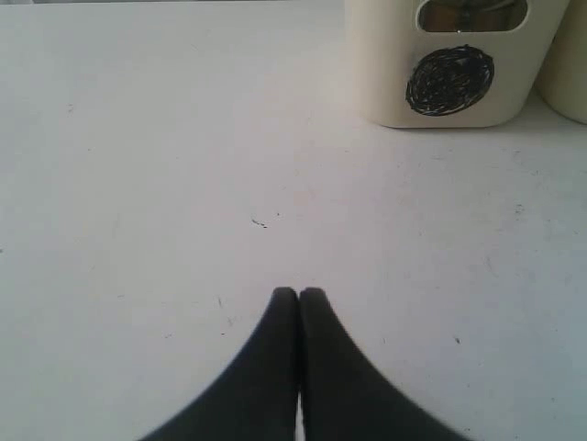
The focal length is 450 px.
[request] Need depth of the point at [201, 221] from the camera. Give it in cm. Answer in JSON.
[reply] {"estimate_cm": 32.9}
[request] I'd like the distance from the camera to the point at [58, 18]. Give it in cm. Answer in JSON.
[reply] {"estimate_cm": 62.9}
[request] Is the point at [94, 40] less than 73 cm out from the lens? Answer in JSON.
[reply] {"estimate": true}
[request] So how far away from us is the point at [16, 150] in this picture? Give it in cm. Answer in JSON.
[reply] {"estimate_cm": 40.2}
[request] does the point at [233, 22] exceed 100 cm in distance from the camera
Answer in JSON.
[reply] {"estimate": false}
